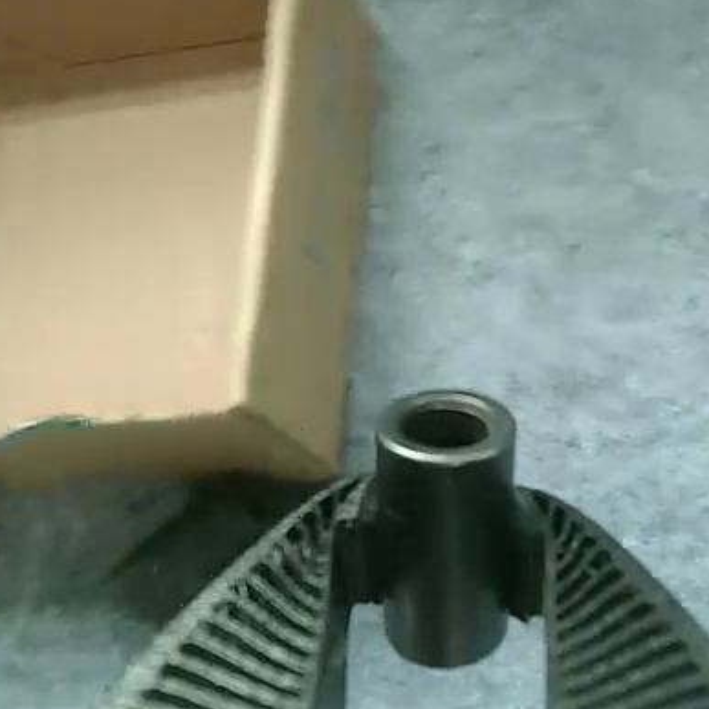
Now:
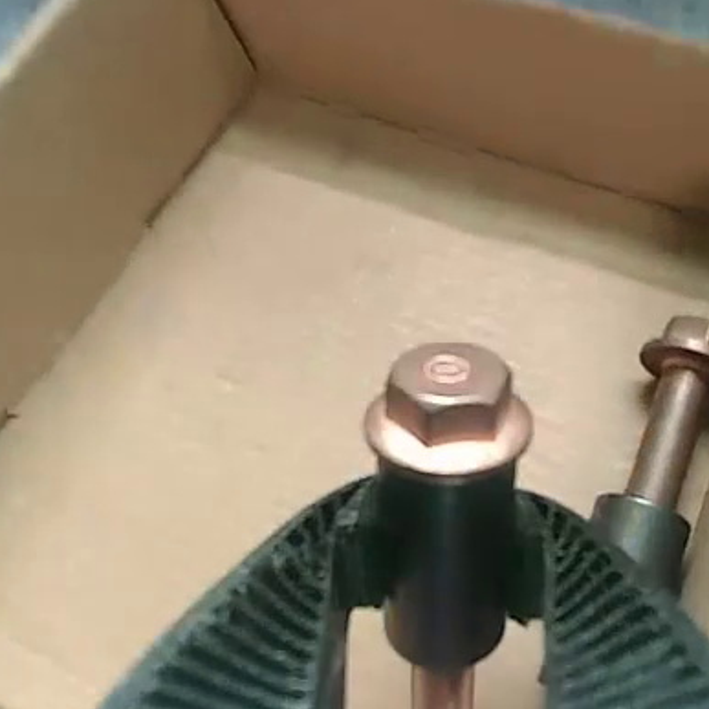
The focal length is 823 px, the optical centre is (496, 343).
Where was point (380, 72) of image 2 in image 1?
[47, 27]
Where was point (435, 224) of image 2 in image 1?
[128, 113]
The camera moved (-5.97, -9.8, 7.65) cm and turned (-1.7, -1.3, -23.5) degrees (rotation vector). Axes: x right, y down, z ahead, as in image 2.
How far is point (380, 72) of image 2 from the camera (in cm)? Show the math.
Match in image 1: (47, 27)
Lens distortion: small
Corrected for the turn = (47, 27) rotated by (1.7, 1.3, 23.5) degrees = (232, -148)
Shift in y = -148 - 72 = -220 px
Pixels from centre = -148 - 343 = -491 px
Depth = (focal length · move down - pixels from centre · move ahead) / shift = (823 · (-9.8) - (-491) · 7.65) / (-220) = (-8065.4 - (-3756.15)) / (-220) = -4309.25 / (-220) = 19.6 cm
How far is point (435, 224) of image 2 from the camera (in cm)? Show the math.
Match in image 1: (128, 113)
Lens distortion: small
Corrected for the turn = (128, 113) rotated by (1.7, 1.3, 23.5) degrees = (273, -36)
Shift in y = -36 - 224 = -260 px
Pixels from centre = -36 - 343 = -379 px
Depth = (focal length · move down - pixels from centre · move ahead) / shift = (823 · (-9.8) - (-379) · 7.65) / (-260) = (-8065.4 - (-2899.35)) / (-260) = -5166.05 / (-260) = 19.9 cm
